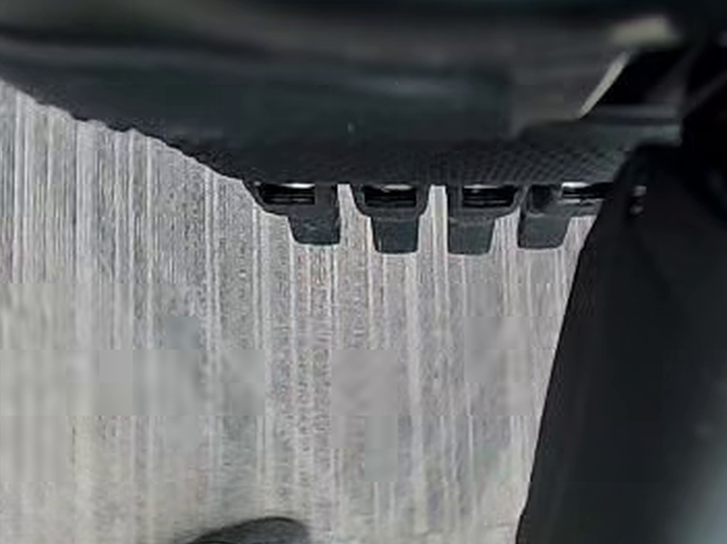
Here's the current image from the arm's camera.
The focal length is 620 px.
From where the picture was taken, the point at <514, 505> is about 647 mm away.
The segment joining the point at <179, 427> and the point at <303, 358> has a length of 136 mm.
Along the camera's viewing axis, the point at <303, 358> is 641 mm out.
